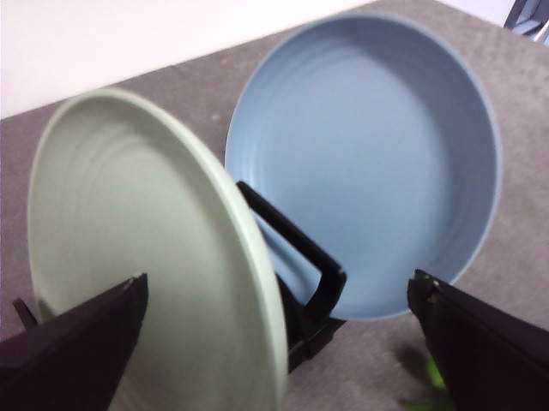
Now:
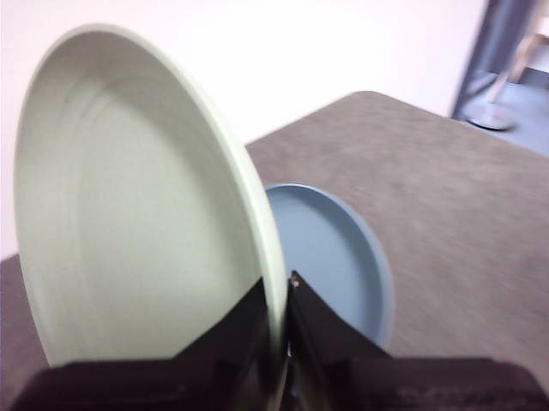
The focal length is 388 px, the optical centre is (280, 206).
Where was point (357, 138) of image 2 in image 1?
hidden
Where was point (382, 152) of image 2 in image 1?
hidden
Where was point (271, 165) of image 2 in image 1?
hidden
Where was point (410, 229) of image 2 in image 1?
hidden
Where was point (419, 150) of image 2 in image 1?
[478, 59]
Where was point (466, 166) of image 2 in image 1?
[534, 81]
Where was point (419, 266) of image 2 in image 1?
hidden
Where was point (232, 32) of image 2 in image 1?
out of view
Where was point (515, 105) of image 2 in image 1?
out of view
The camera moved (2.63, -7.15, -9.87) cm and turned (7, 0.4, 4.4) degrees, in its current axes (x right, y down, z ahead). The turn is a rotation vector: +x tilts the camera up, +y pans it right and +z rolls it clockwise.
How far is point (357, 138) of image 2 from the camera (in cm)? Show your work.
Same point in image 1: hidden, so can't triangulate
Depth by eye: about 77.3 cm
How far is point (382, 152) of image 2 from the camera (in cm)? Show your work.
Same point in image 1: hidden, so can't triangulate
Depth by eye: about 73.2 cm
